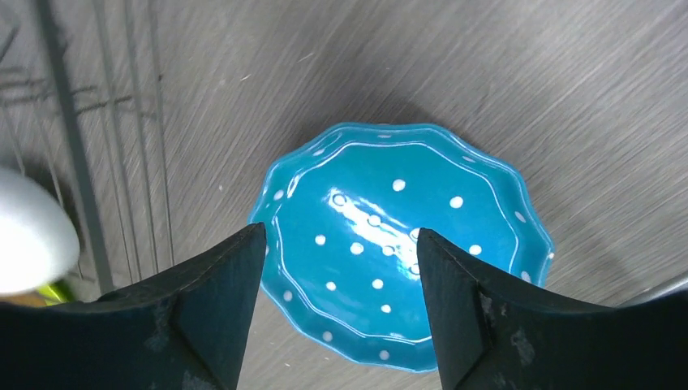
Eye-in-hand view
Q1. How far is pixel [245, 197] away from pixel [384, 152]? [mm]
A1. 138mm.

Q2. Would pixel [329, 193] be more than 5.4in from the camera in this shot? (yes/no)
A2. Yes.

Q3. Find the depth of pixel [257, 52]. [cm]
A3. 23.7cm.

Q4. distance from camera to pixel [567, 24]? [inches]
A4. 7.6in.

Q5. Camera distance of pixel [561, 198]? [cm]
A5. 23.6cm.

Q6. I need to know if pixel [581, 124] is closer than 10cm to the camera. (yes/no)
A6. No.

